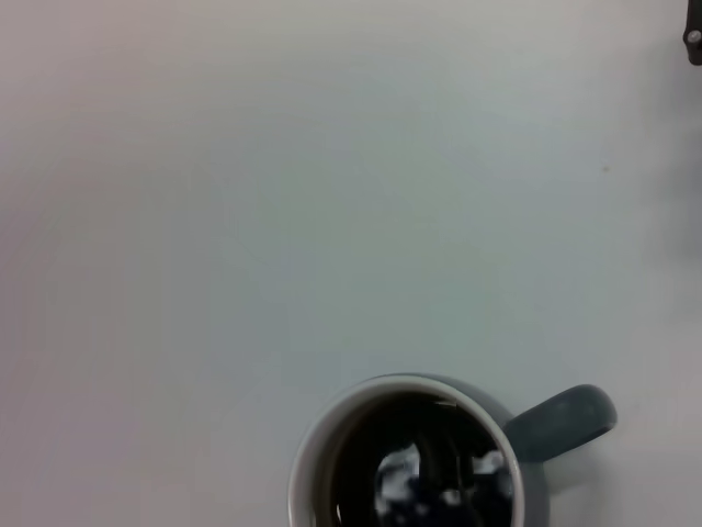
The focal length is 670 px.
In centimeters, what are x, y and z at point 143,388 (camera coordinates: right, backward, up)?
(-9.9, -33.1, -6.0)

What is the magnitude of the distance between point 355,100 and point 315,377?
14.1 cm

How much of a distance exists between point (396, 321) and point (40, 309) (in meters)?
0.20

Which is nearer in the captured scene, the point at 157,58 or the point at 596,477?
the point at 596,477

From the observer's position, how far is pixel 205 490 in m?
0.30

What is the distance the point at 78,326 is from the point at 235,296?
0.09 m

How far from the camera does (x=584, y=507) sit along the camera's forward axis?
0.844ft

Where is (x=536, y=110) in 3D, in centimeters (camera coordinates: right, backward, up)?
(8.9, -30.8, 7.2)

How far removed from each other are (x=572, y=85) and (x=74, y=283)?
271 mm

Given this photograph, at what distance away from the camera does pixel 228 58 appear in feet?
1.22

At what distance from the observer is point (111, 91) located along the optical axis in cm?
39.4

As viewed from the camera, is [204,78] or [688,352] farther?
[204,78]

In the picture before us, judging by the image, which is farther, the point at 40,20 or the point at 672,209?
the point at 40,20

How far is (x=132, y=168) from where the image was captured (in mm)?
372

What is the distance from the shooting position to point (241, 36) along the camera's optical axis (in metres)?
0.38

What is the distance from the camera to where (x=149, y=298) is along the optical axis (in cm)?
34.5

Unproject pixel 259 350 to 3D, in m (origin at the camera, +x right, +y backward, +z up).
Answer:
(-0.040, -0.317, -0.040)

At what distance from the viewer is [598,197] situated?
0.29 meters

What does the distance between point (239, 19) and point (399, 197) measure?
0.15 metres

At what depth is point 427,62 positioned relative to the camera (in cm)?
33.3

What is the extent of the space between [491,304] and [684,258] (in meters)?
0.08
